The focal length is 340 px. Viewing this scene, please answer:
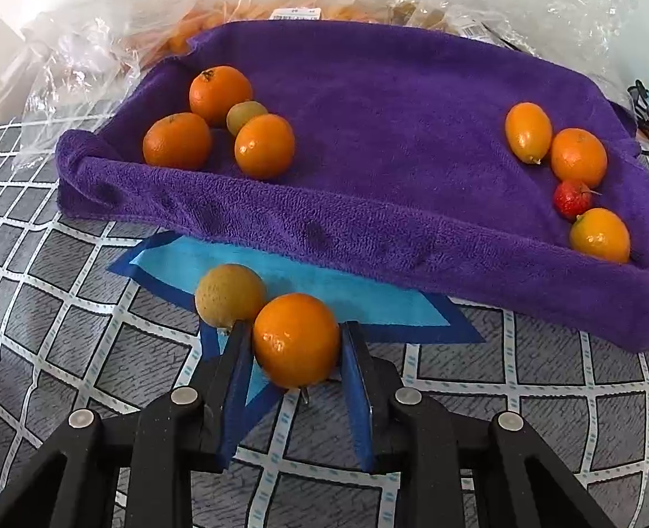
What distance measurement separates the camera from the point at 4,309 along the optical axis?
0.450 feet

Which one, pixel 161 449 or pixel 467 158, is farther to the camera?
pixel 467 158

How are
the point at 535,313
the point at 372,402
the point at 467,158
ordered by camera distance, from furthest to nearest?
the point at 467,158
the point at 535,313
the point at 372,402

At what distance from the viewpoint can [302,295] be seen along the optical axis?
11.9cm

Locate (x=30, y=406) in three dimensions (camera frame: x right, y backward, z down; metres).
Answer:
(-0.136, -0.108, 0.072)

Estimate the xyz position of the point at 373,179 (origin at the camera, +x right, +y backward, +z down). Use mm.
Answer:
(25, -172, -43)

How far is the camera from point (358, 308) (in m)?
0.140

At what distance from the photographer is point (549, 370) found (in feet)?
0.386

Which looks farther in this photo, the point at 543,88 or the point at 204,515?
the point at 543,88

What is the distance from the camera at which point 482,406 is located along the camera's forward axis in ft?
0.372

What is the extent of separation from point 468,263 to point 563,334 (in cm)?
6.3

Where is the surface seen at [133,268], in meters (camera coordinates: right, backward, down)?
(-0.093, -0.151, 0.003)

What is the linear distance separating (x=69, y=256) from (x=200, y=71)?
163 millimetres

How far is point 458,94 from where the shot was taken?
0.217m

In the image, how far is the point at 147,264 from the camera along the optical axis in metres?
0.153

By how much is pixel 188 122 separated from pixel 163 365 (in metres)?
0.126

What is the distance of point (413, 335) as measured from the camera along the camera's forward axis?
0.132m

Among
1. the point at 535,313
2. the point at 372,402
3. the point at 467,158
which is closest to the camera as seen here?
the point at 372,402

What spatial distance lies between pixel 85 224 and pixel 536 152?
271 mm

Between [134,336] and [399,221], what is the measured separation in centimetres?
12.1

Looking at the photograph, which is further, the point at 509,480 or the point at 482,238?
the point at 482,238

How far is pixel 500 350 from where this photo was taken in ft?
0.414

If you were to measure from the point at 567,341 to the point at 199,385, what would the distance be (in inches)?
5.81
